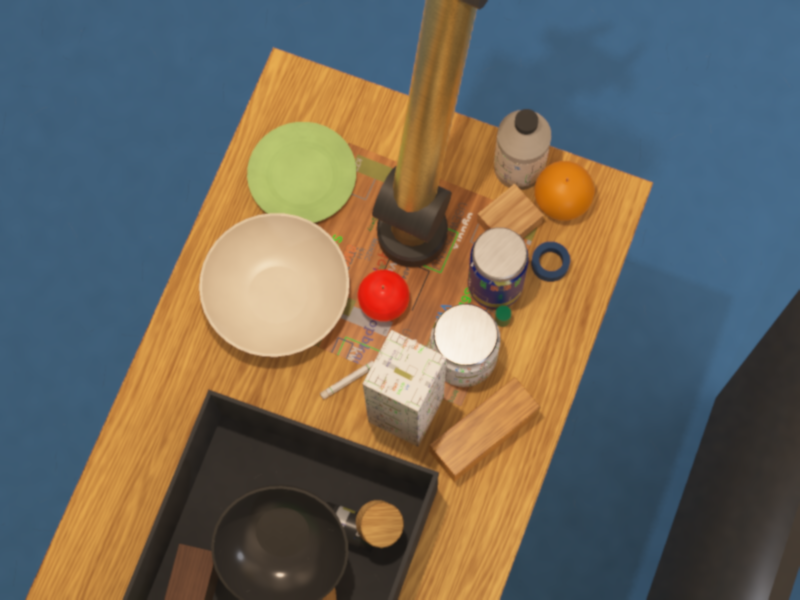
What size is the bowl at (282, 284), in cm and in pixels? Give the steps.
True size ≈ 19.2 cm
Endpoints: (200, 284), (348, 284)
Size in pixels = 348 - 200 = 148 px
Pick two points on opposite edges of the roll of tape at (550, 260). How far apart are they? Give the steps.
True size ≈ 5.4 cm
Endpoints: (550, 241), (550, 281)
Size in pixels = 281 - 241 = 40 px
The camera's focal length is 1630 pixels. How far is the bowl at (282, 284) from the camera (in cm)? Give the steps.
Depth = focal length × true size / size in pixels = 1630 × 19.2 / 148 = 211.5 cm
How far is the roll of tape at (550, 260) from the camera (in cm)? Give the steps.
Depth = focal length × true size / size in pixels = 1630 × 5.4 / 40 = 220.1 cm
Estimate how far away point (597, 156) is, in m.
3.196
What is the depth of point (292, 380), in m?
2.118
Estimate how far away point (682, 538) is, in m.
2.717
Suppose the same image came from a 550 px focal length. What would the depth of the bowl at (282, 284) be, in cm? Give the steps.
Depth = focal length × true size / size in pixels = 550 × 19.2 / 148 = 71.4 cm
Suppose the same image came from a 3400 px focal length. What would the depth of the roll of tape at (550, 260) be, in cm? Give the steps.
Depth = focal length × true size / size in pixels = 3400 × 5.4 / 40 = 459.0 cm
